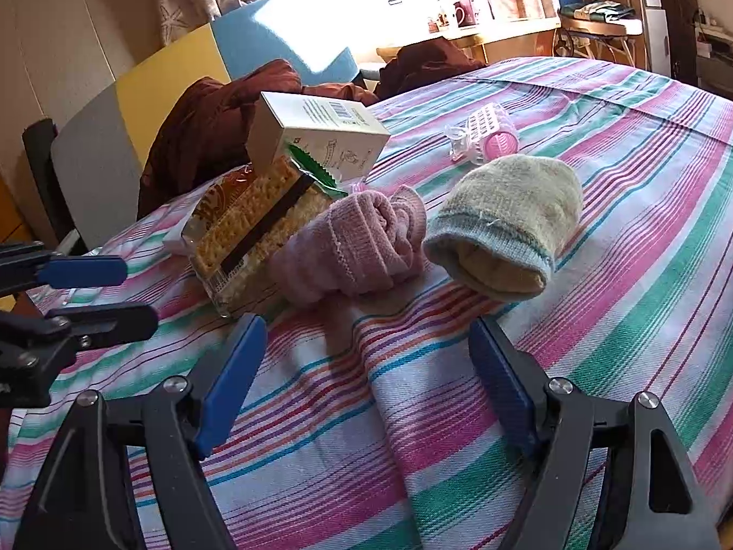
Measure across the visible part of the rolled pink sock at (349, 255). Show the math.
Real span ≈ 4.5 cm
Opposite edges: (339, 199), (357, 295)
Span in pixels = sqrt((357 - 339)^2 + (295 - 199)^2) = 98 px
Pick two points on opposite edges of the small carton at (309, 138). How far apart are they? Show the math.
Real span ≈ 10.3 cm
Opposite edges: (250, 129), (382, 150)
Span in pixels = sqrt((382 - 250)^2 + (150 - 129)^2) = 134 px
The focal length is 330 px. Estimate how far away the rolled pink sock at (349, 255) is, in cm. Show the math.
Depth = focal length * real span / span in pixels = 330 * 4.5 / 98 = 15.2 cm
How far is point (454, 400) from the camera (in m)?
0.100
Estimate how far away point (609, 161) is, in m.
0.189
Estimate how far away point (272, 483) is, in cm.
9.3
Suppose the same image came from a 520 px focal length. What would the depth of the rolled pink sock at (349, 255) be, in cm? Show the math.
Depth = focal length * real span / span in pixels = 520 * 4.5 / 98 = 23.9 cm
